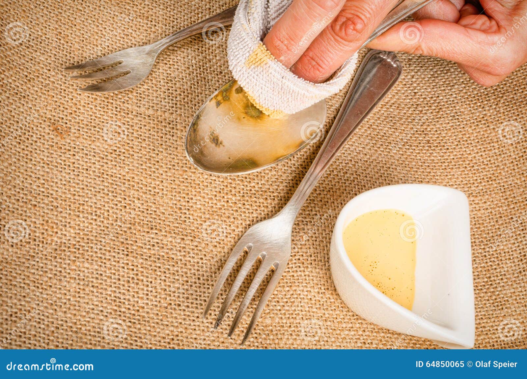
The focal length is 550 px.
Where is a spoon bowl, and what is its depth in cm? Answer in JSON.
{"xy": [247, 132], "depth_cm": 31.5}
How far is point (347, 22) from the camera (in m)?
0.268
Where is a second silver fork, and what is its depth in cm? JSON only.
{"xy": [281, 225], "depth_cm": 31.1}
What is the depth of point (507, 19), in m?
0.344
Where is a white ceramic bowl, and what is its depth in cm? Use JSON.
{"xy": [431, 269], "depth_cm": 30.2}
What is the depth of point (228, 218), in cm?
31.8
